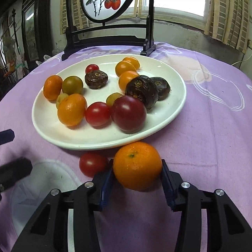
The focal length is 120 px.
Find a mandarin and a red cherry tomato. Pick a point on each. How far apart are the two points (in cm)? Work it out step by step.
Mandarin: at (137, 165), depth: about 9.0 cm
Red cherry tomato: at (93, 164), depth: about 10.3 cm
Offset in the image plane: about 4.2 cm
Depth offset = 10.3 - 9.0 = 1.3 cm
Distance = sqrt(offset in the image plane^2 + depth offset^2) = sqrt(4.2^2 + 1.3^2) = 4.4 cm
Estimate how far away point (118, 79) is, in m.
0.215
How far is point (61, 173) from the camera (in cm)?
11.4
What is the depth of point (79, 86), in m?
0.167
